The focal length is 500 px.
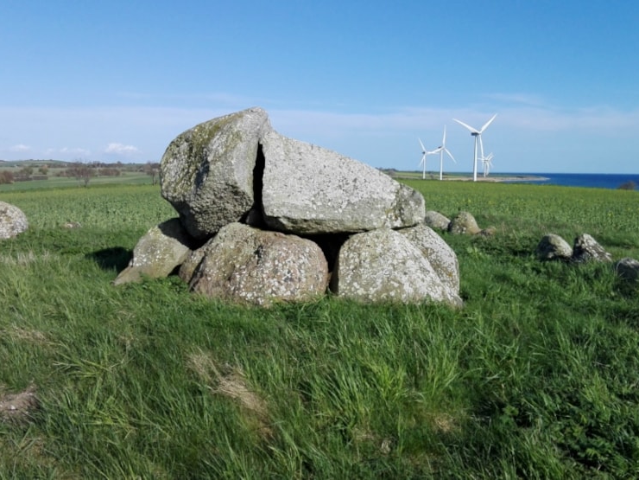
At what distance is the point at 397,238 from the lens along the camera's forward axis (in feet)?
23.9

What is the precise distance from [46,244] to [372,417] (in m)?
13.0

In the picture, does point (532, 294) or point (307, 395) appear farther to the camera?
point (532, 294)

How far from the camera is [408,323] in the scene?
5578mm

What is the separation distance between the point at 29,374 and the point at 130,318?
1327 millimetres

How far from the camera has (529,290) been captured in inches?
315

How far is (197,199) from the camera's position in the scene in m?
7.87

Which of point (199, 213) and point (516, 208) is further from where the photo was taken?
point (516, 208)

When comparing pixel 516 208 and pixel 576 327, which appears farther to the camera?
pixel 516 208

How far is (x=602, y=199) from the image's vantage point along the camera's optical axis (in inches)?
1257

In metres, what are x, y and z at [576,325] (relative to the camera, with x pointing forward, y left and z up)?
(5.82, -3.04, -1.01)

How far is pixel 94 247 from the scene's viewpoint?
12.7 metres

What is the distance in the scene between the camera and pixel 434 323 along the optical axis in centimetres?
567

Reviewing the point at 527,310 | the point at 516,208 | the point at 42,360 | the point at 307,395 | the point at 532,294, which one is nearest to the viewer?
the point at 307,395

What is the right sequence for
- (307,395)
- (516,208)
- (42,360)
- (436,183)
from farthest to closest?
(436,183), (516,208), (42,360), (307,395)

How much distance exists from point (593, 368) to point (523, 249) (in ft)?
24.7

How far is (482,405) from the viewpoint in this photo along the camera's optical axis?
4.27 metres

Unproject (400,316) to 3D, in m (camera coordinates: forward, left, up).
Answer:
(5.95, -0.97, -0.92)

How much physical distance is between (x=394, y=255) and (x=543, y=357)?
8.32 feet

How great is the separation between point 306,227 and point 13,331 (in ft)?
13.1

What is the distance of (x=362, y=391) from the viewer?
425 cm

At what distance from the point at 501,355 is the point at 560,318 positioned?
5.47ft

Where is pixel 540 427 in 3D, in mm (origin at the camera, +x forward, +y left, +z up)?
(3709, -1669, -1412)
